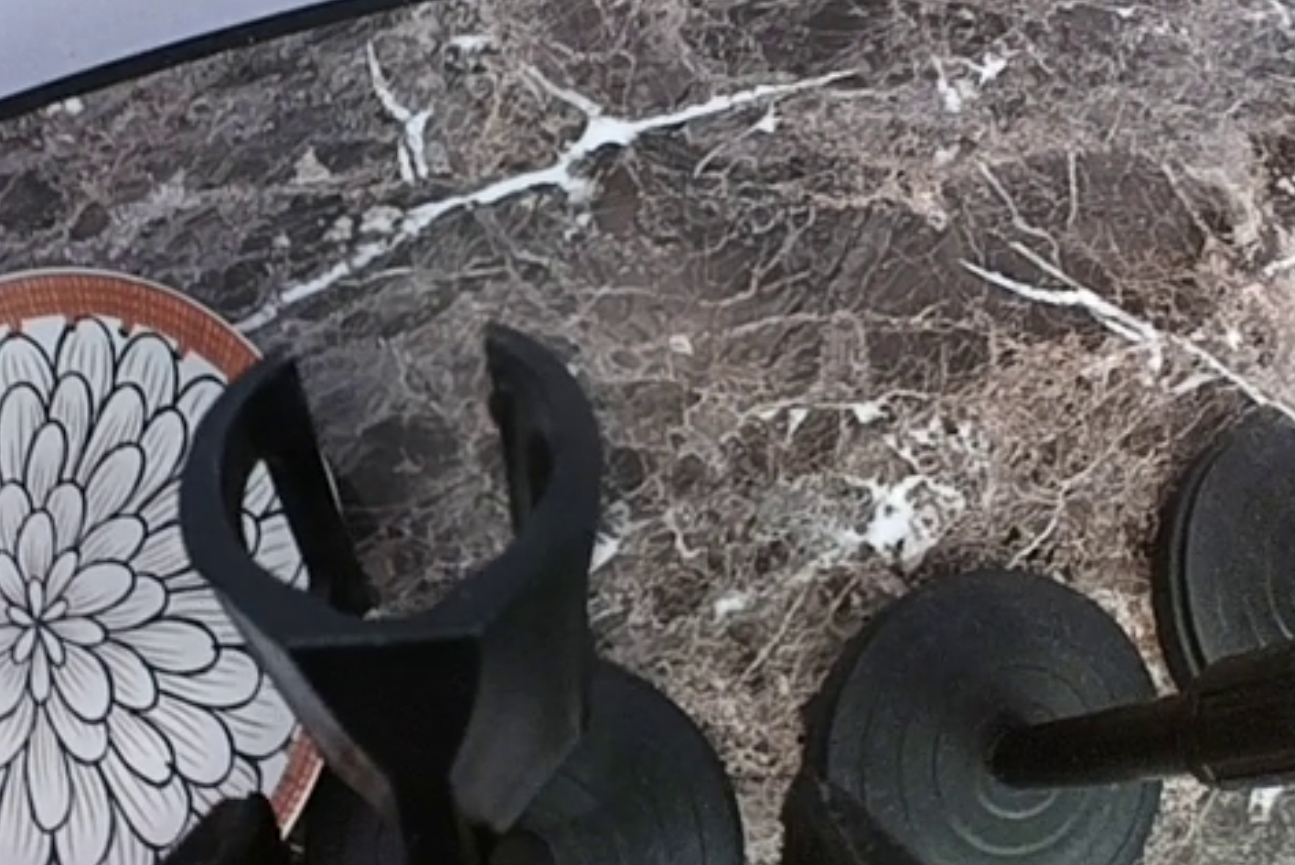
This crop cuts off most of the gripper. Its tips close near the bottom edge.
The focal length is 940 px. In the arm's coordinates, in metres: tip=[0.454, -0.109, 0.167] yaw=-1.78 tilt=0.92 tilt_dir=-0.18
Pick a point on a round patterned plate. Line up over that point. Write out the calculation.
Round patterned plate: at (4, 696)
Spot straight below the gripper: (532, 840)
Offset right in the image ≈ -0.159 m
Offset up in the image ≈ 0.026 m
Image right, in the arm's axes = (cos(yaw), sin(yaw)) = (cos(-1.78), sin(-1.78)) = (-0.208, -0.978)
Image up, in the arm's axes = (-sin(yaw), cos(yaw)) = (0.978, -0.208)
Move = offset right × image right + offset up × image up = -0.159 × (-0.208, -0.978) + 0.026 × (0.978, -0.208) = (0.058, 0.150) m
Goal = tip + move = (0.454, -0.109) + (0.058, 0.150) = (0.512, 0.041) m
Length of the move = √(0.058² + 0.150²) = 0.161 m
Lined up to begin with (within 0.02 m)? 0.161 ≥ 0.02, so no
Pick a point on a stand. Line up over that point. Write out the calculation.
Stand: at (1279, 545)
Spot straight below the gripper: (532, 840)
Offset right in the image ≈ 0.231 m
Offset up in the image ≈ 0.051 m
Image right, in the arm's axes = (cos(yaw), sin(yaw)) = (cos(-1.78), sin(-1.78)) = (-0.208, -0.978)
Image up, in the arm's axes = (-sin(yaw), cos(yaw)) = (0.978, -0.208)
Move = offset right × image right + offset up × image up = 0.231 × (-0.208, -0.978) + 0.051 × (0.978, -0.208) = (0.002, -0.237) m
Goal = tip + move = (0.454, -0.109) + (0.002, -0.237) = (0.456, -0.346) m
Length of the move = √(0.002² + (-0.237)²) = 0.237 m
Lined up to begin with (within 0.02 m)? 0.237 ≥ 0.02, so no
